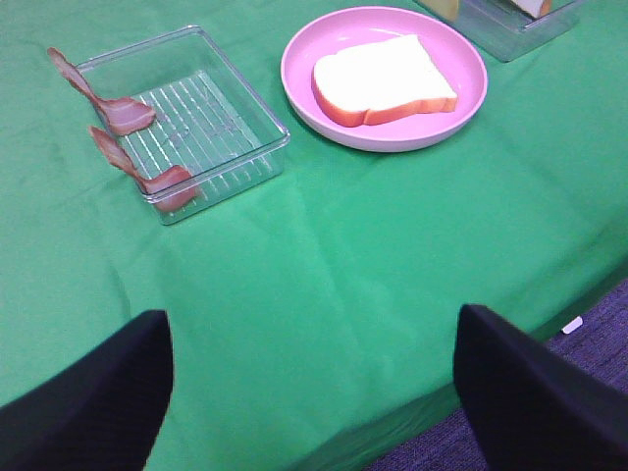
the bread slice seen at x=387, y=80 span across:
132 millimeters.
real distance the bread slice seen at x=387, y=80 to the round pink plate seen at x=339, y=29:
106 millimeters.
